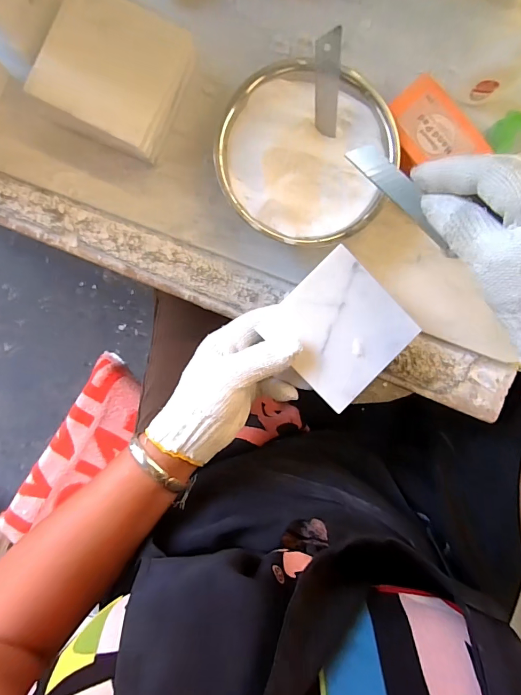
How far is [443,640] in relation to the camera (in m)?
0.194

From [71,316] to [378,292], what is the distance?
108.5cm

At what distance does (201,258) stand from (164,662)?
0.300m

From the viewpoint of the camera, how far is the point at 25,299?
1.163 metres

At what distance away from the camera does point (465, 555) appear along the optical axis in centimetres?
39.9

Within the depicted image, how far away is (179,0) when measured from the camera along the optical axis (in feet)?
1.150

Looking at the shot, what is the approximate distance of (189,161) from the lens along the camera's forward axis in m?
0.353

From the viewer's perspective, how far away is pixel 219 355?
0.316 metres

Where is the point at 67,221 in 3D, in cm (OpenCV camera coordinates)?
(-18.1, -11.8, 36.2)

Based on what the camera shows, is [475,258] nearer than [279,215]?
Yes

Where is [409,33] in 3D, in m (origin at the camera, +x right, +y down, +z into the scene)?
(0.141, -0.297, 0.365)

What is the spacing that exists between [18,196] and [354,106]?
1.026ft

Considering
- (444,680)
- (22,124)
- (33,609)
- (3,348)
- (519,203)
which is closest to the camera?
(444,680)

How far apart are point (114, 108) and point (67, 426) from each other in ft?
1.314

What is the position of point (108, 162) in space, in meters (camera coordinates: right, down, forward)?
(-0.138, -0.167, 0.349)

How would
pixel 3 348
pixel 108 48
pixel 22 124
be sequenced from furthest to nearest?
pixel 3 348
pixel 22 124
pixel 108 48

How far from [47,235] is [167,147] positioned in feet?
0.463

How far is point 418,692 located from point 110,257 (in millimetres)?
378

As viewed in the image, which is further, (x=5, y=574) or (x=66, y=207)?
(x=66, y=207)

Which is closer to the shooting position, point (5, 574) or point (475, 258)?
point (475, 258)

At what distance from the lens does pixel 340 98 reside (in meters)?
0.326

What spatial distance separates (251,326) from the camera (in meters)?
0.321

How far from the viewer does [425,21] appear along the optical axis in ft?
1.200
